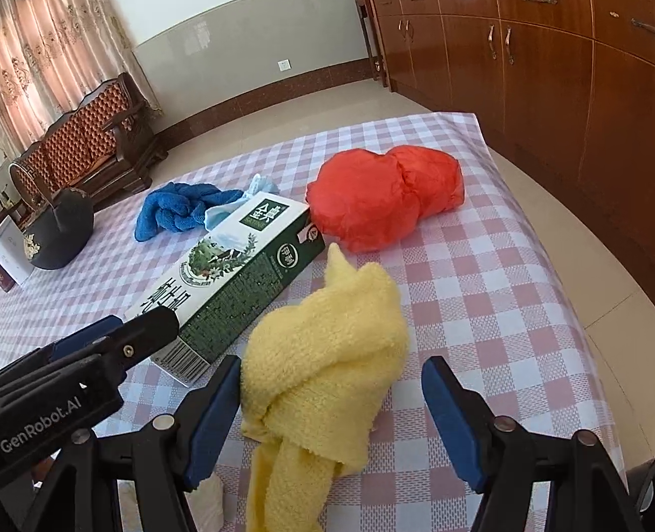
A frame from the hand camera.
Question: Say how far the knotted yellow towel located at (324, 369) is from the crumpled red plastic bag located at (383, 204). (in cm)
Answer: 10.4 cm.

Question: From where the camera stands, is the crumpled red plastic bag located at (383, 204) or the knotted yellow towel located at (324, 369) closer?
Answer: The knotted yellow towel.

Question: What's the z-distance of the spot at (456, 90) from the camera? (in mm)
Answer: 1123 mm.

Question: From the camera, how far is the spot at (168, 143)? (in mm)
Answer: 2247 mm.

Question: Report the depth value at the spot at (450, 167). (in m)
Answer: 0.177 m.

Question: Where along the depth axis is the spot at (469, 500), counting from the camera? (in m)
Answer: 0.087 m.

